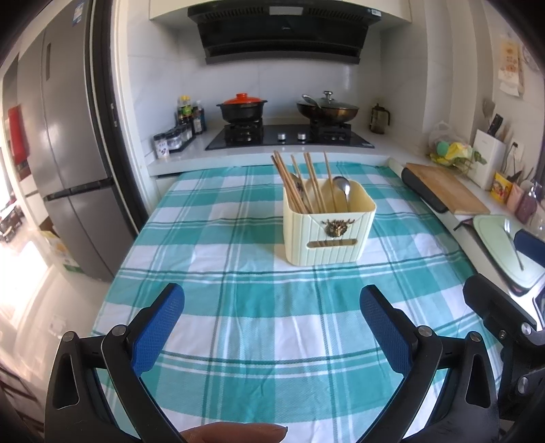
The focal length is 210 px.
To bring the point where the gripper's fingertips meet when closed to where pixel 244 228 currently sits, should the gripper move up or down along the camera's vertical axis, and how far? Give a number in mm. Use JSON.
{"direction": "up", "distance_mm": 29}

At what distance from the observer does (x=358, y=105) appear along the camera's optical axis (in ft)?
3.65

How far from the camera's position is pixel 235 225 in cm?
51.2

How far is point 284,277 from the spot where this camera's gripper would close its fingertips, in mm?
262

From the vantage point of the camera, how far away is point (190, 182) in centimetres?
71.5

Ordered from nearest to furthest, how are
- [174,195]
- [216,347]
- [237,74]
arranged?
[216,347] → [174,195] → [237,74]

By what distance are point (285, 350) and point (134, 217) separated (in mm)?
893

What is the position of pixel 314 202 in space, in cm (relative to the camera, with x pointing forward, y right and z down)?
(43.1, 9.1, -4.8)

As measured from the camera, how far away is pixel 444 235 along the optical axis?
437mm

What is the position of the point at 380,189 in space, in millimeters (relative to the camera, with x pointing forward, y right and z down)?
(631, 369, -121)

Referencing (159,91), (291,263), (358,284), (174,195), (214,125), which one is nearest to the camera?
(358,284)

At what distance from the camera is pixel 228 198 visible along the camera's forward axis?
615 millimetres

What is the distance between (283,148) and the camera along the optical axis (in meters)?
0.79

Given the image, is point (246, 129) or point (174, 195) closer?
point (174, 195)

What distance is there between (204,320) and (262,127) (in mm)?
941

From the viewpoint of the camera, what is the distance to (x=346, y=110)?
80.9 cm

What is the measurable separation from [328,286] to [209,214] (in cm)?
35.9

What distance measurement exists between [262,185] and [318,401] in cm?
59.7

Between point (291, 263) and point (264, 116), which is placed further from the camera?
point (264, 116)

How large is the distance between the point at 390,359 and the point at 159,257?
0.47 metres

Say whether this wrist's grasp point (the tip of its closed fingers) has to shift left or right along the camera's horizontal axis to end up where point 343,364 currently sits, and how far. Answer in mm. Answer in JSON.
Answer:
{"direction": "right", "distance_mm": 106}

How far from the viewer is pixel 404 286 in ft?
1.13

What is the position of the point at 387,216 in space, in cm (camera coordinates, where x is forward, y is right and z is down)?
(51.6, 32.1, -2.6)

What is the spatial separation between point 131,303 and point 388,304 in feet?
1.40

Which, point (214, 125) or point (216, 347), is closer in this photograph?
point (216, 347)

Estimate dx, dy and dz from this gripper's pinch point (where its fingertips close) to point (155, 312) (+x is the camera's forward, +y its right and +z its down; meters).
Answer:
(-0.050, -0.053, 0.006)

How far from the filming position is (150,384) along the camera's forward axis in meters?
0.21
